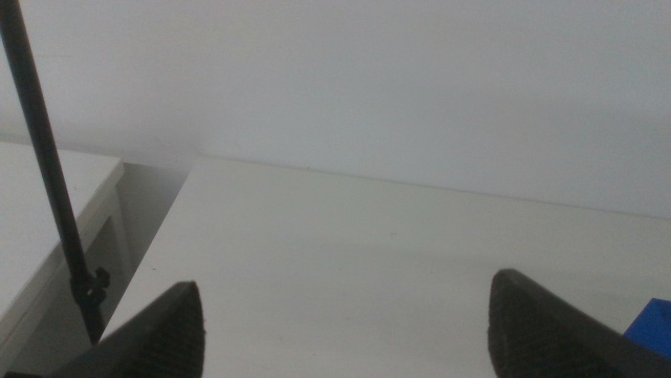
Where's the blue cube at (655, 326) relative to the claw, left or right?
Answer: Right, no doubt.
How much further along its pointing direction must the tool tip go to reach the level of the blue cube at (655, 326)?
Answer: I'd say 0.215 m.
